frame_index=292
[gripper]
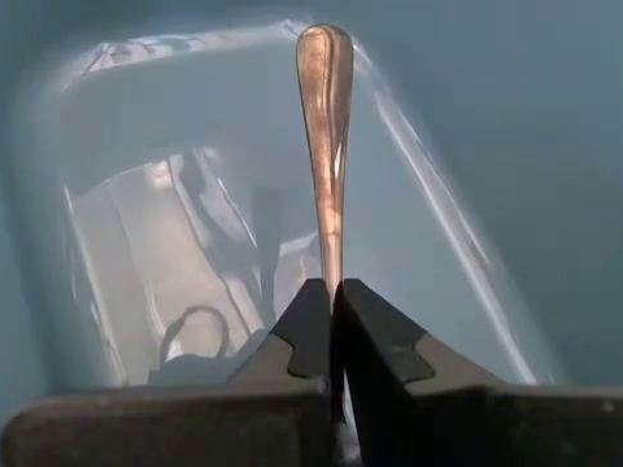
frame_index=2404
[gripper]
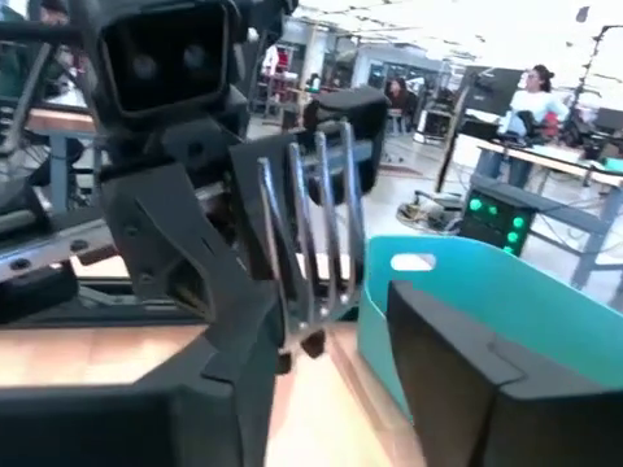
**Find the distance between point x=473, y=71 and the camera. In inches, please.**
153.2 inches

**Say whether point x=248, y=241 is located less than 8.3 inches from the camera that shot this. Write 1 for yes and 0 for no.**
1

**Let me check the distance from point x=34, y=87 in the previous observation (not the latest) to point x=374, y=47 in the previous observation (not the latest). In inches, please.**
5.4 inches

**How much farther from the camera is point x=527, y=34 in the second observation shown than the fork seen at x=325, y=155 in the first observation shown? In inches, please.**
162.9 inches

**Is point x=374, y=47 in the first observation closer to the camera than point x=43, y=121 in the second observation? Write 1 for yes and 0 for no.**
1

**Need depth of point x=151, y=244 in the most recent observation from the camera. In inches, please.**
5.7 inches

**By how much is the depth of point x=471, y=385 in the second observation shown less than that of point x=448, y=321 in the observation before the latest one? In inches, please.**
3.5 inches

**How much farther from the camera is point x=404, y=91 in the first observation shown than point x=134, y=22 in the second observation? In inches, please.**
2.3 inches

